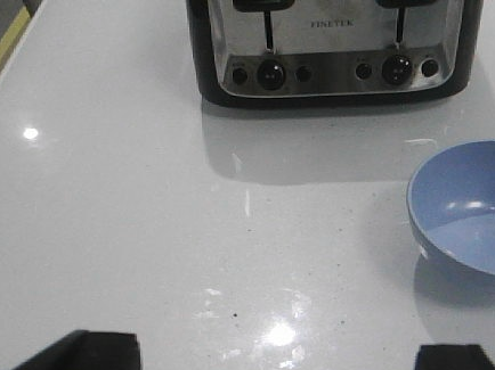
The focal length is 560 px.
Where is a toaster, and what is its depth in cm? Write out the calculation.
Pixel: (264, 54)
Edges: (193, 53), (473, 53)
Apparent size = 473 - 193 = 280 px
Physical size ≈ 25.5 cm
Depth = focal length · physical size / apparent size = 560 · 25.5 / 280 = 51.0 cm
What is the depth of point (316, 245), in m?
0.448
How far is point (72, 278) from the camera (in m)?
0.440
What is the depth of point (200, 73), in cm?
53.4
